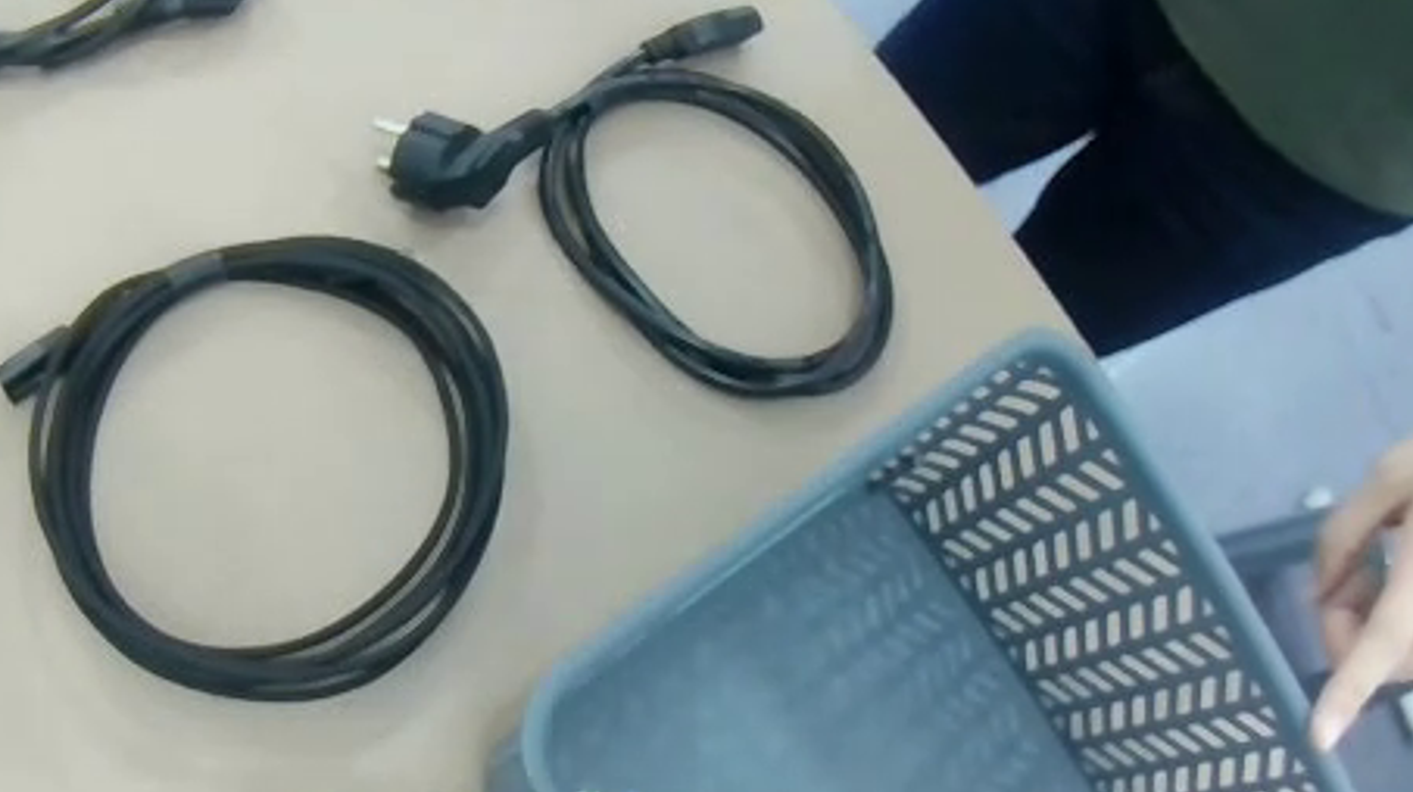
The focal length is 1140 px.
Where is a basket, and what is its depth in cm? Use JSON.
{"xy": [959, 746], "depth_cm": 42.7}
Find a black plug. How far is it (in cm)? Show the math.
Location: (447, 163)
Edges: (380, 163), (523, 159)
Span in the image = √((523 - 380)² + (163 - 159)²) = 143 px
Physical span ≈ 5.9 cm
Distance = focal length · physical span / span in the image = 1140 · 5.9 / 143 = 47.0 cm
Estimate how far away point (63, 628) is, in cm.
39.5
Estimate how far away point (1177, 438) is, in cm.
150.6
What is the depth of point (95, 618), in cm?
37.9
